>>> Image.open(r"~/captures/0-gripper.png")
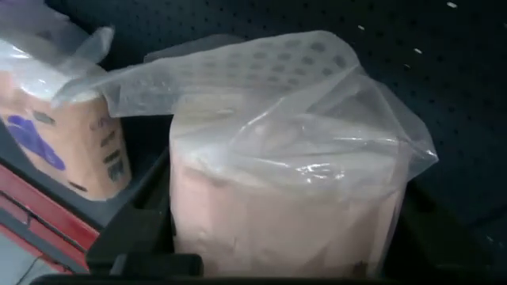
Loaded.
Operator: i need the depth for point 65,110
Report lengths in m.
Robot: Roughly 0.274 m.
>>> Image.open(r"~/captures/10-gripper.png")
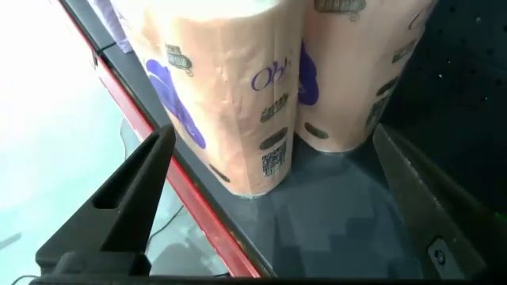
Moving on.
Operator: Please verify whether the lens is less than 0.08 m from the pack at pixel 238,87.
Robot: No
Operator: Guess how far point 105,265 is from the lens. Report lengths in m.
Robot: Close to 0.065 m.
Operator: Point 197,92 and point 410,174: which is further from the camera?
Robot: Point 197,92 is deeper.
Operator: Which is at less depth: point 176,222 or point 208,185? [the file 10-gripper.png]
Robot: That would be point 208,185.
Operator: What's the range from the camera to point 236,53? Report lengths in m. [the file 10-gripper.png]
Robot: 0.122 m from the camera.
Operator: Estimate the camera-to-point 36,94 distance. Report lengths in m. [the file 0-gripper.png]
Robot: 0.257 m.
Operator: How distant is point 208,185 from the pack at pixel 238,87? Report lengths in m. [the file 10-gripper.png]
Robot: Close to 0.174 m.
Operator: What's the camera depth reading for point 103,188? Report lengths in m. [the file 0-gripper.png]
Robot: 0.387 m.
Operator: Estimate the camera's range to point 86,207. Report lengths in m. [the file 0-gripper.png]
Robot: I'd estimate 0.388 m.
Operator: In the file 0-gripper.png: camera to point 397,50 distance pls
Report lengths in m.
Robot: It's about 0.311 m away.
